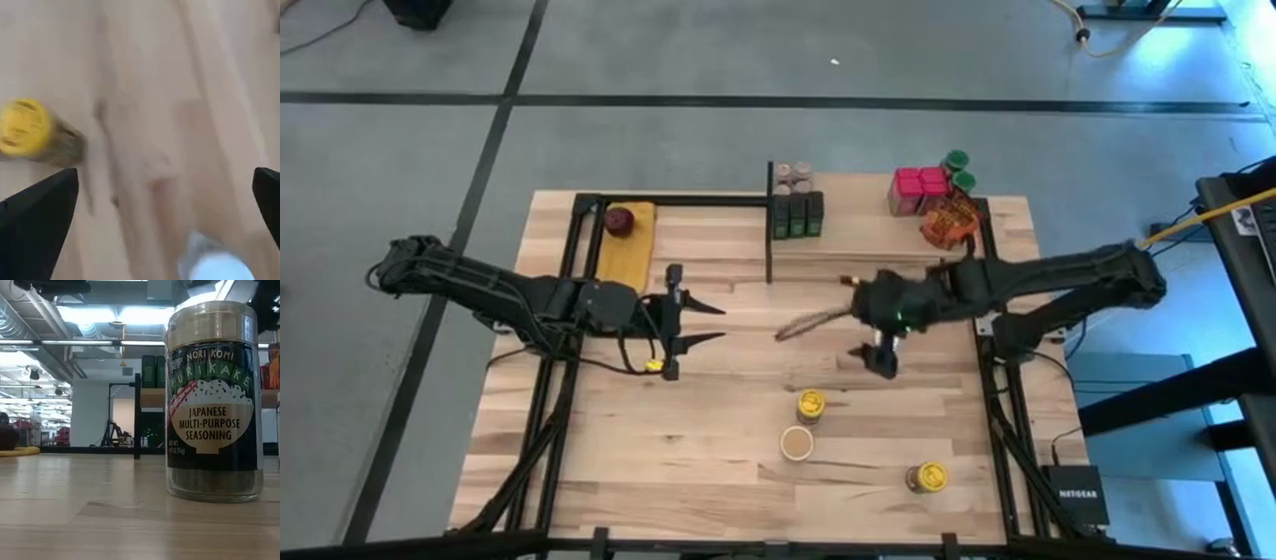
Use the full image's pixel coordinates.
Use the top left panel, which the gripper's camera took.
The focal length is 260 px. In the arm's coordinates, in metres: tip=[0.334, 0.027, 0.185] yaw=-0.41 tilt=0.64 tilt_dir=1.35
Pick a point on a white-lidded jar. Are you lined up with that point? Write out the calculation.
White-lidded jar: at (209, 263)
Spot straight below the gripper: (176, 200)
Error right in the picture ≈ 0.023 m
Error up in the picture ≈ -0.046 m
Picture right, in the arm's axes = (cos(yaw), sin(yaw)) = (cos(-0.41), sin(-0.41)) = (0.917, -0.399)
Picture up, in the arm's axes = (-sin(yaw), cos(yaw)) = (0.399, 0.917)
Move = error right × picture right + error up × picture up = 0.023 × (0.917, -0.399) + (-0.046) × (0.399, 0.917) = (0.003, -0.051) m
New position = tip + move = (0.334, 0.027) + (0.003, -0.051) = (0.337, -0.024) m
Length of the move = √(0.003² + (-0.051)²) = 0.051 m
Lined up (within 0.02 m)? 0.051 ≥ 0.02, so no
